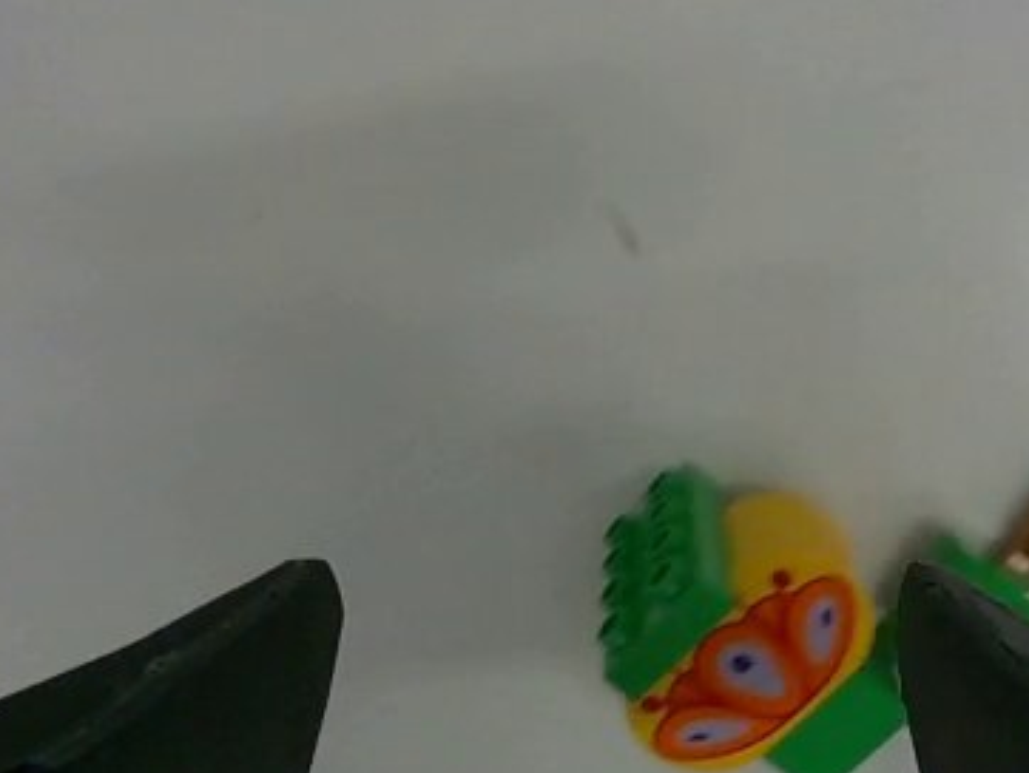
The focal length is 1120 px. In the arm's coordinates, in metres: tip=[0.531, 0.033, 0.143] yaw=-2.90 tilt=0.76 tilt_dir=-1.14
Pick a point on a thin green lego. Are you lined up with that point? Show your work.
Thin green lego: at (663, 547)
Where the gripper would land if lowered straight down: (728, 452)
Error right in the image ≈ -0.009 m
Error up in the image ≈ -0.014 m
Image right, in the arm's axes = (cos(yaw), sin(yaw)) = (cos(-2.90), sin(-2.90)) = (-0.971, -0.239)
Image up, in the arm's axes = (-sin(yaw), cos(yaw)) = (0.239, -0.971)
Move = error right · image right + error up · image up = -0.009 · (-0.971, -0.239) + (-0.014) · (0.239, -0.971) = (0.005, 0.016) m
Target = tip + move = (0.531, 0.033) + (0.005, 0.016) = (0.536, 0.049) m
Length of the move = √(0.005² + 0.016²) = 0.017 m
Lined up (within 0.02 m)? 0.017 < 0.02, so yes
